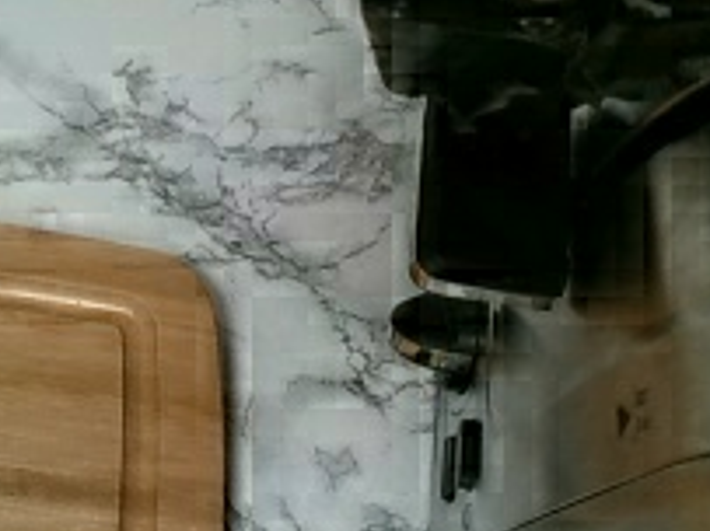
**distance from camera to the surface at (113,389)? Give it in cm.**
Approx. 27.7 cm

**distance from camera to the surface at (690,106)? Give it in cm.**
Approx. 16.3 cm

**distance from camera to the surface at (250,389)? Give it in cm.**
Approx. 30.1 cm

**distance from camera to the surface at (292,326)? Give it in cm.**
Approx. 31.0 cm

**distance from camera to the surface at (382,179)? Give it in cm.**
Approx. 33.3 cm

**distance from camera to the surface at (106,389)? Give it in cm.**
Approx. 27.6 cm

